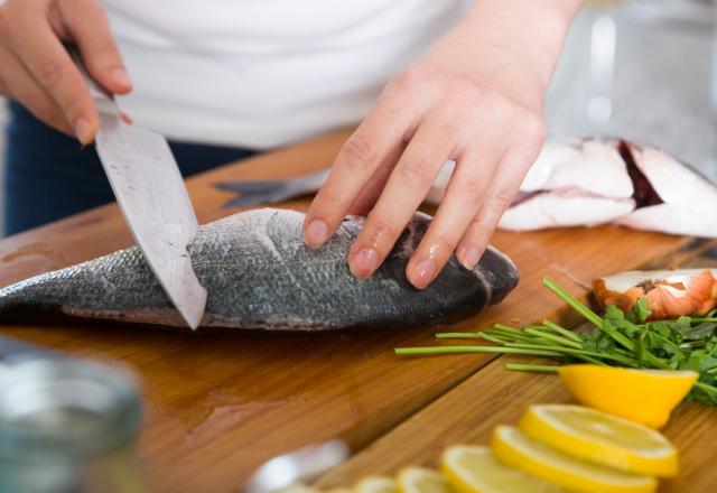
A ruler laid along the lemon slice located at (602, 438) would read about 2.7 inches.
Of the lemon slice located at (602, 438) and the chef's knife located at (149, 200), the one nearer the lens is the lemon slice.
